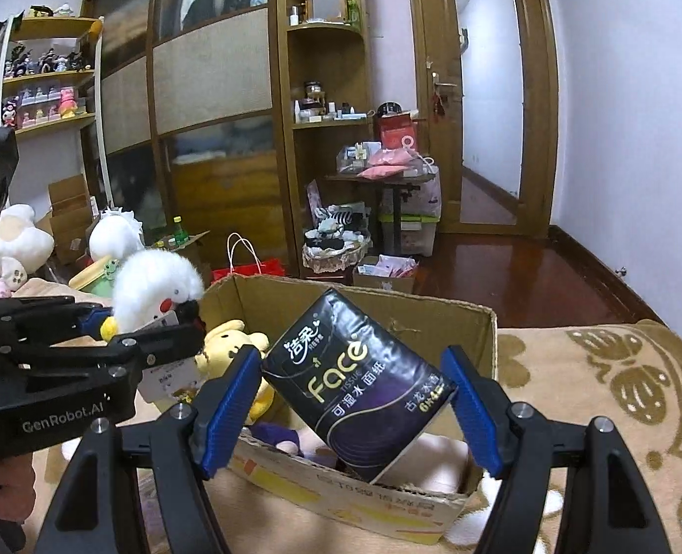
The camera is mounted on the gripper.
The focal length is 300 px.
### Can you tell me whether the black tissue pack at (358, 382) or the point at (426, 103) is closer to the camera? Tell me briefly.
Closer: the black tissue pack at (358, 382)

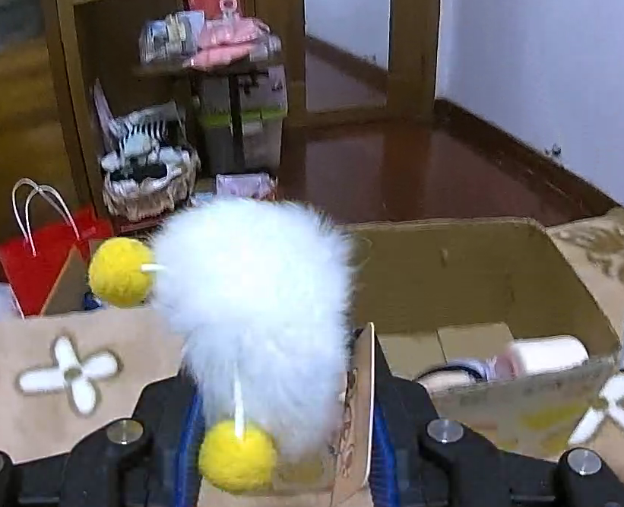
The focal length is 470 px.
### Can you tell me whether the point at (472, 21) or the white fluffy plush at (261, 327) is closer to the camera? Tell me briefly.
Closer: the white fluffy plush at (261, 327)

